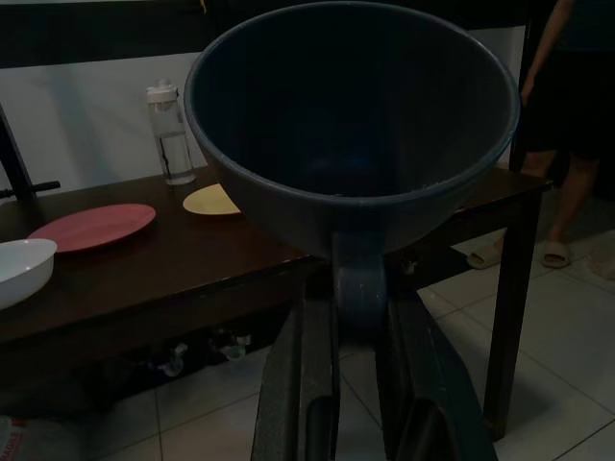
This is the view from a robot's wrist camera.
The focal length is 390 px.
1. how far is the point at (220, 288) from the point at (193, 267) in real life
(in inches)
2.4
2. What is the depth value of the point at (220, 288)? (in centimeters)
49.2
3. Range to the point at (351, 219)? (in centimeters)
8.5
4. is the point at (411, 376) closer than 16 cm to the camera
Yes.
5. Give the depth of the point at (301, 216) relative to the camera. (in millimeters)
87
